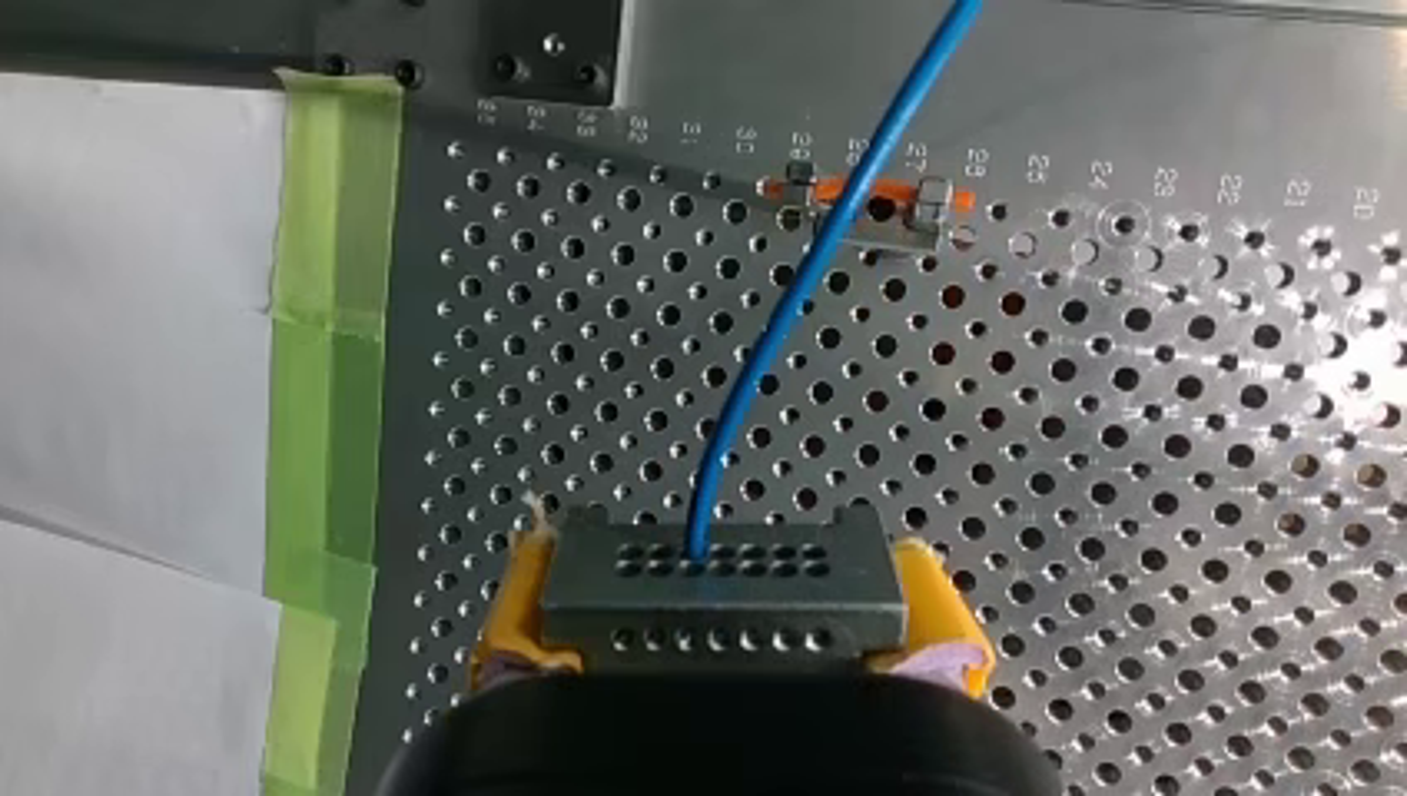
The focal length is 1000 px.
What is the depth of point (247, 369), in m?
0.416
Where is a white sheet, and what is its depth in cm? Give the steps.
Location: (137, 164)
Opposite edges: (121, 546), (142, 89)
Size in pixels = sqrt((142 - 121)^2 + (546 - 89)^2) = 457 px
Real size ≈ 19.7 cm
Distance from the camera = focal length * real size / size in pixels = 1000 * 19.7 / 457 = 43.1 cm
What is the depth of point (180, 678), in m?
0.451
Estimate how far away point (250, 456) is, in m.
0.422
